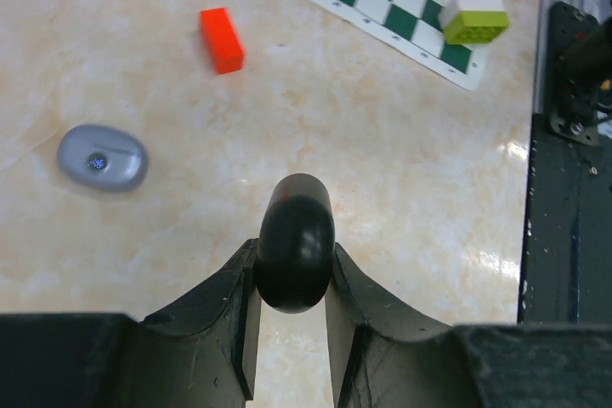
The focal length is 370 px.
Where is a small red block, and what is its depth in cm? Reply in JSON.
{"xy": [218, 34], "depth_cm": 32.0}
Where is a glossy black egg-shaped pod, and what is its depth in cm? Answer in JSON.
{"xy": [297, 238], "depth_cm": 10.6}
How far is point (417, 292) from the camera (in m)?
0.338
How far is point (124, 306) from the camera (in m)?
0.274
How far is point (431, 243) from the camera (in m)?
0.355
